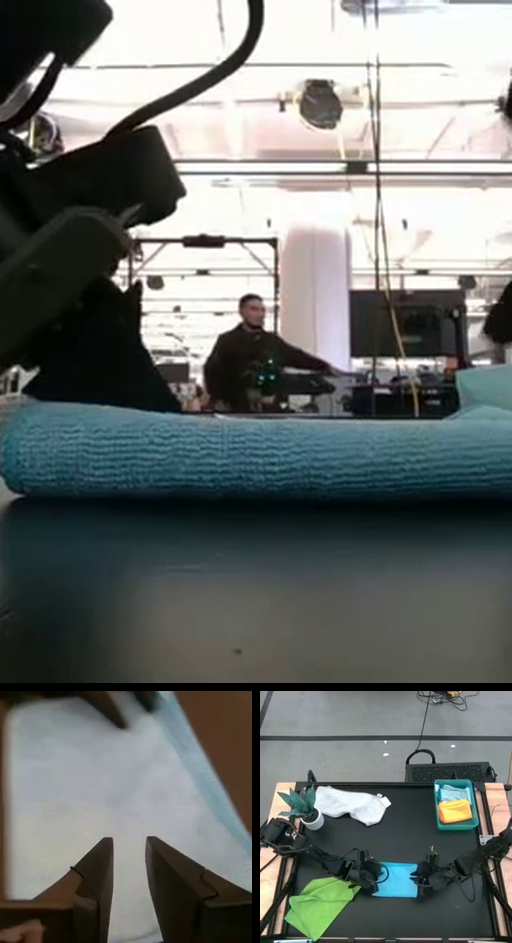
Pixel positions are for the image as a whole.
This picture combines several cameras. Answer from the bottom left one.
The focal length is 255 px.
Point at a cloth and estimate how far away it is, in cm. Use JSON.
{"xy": [128, 853], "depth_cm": 16.4}
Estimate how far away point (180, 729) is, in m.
0.202
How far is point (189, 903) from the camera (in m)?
0.063
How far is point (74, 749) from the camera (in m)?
0.216
